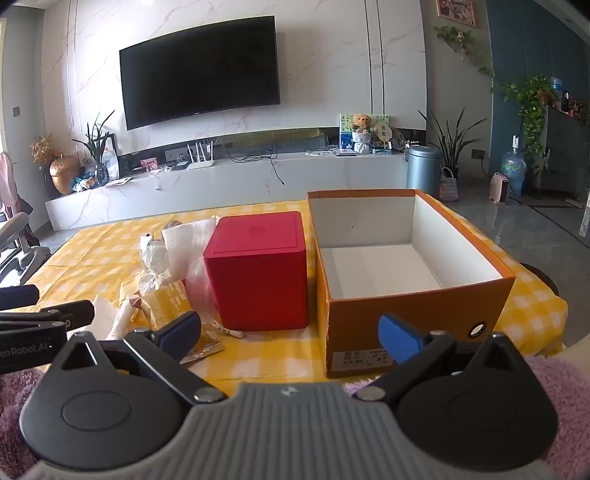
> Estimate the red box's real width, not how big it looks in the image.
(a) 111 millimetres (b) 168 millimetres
(a)
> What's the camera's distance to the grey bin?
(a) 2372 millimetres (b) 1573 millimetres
(b)
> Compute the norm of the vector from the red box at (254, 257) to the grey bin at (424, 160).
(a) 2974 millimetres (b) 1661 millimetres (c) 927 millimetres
(b)
